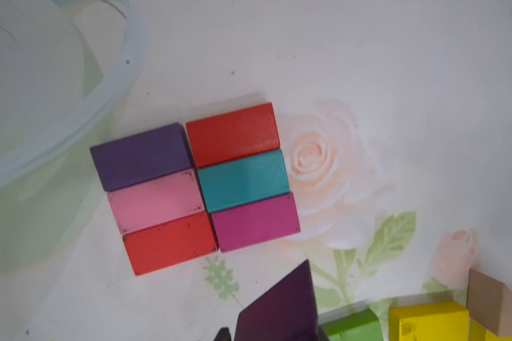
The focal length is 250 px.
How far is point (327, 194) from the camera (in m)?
0.194
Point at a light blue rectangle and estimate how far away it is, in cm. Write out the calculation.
Position in the image: (245, 180)
Opposite edges: (202, 191), (285, 171)
Size in pixels = sqrt((285 - 202)^2 + (191 - 171)^2) = 85 px
True size: about 6.1 cm
Distance = focal length * true size / size in pixels = 250 * 6.1 / 85 = 17.9 cm
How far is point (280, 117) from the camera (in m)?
0.185
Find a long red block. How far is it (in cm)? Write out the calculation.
Position in the image: (235, 135)
Opposite edges: (190, 146), (276, 125)
Size in pixels = sqrt((276 - 190)^2 + (146 - 125)^2) = 89 px
True size: about 6.2 cm
Distance = focal length * true size / size in pixels = 250 * 6.2 / 89 = 17.4 cm
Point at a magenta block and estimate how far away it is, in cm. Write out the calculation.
Position in the image: (259, 221)
Opposite edges: (215, 233), (296, 212)
Size in pixels = sqrt((296 - 215)^2 + (233 - 212)^2) = 84 px
True size: about 6.1 cm
Distance = focal length * true size / size in pixels = 250 * 6.1 / 84 = 18.2 cm
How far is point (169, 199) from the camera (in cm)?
17.3
